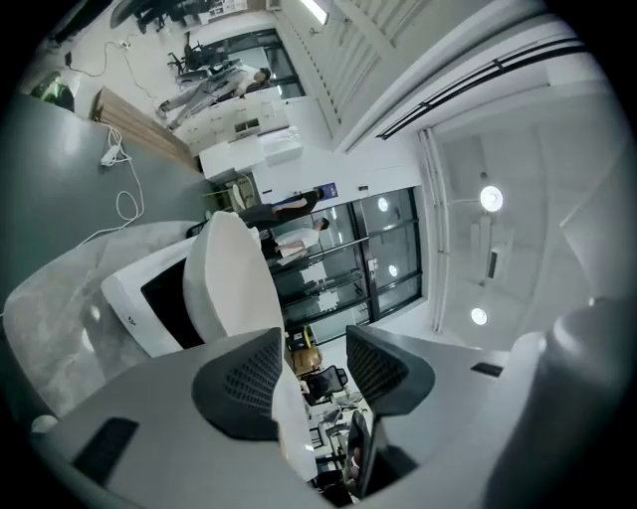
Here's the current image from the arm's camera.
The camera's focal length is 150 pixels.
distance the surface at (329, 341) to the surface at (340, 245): 7.8 ft.
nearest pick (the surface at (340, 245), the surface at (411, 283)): The surface at (340, 245).
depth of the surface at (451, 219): 8.5 ft.
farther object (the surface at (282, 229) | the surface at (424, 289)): The surface at (424, 289).
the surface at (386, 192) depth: 8.8 ft.
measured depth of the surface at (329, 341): 11.0 ft.
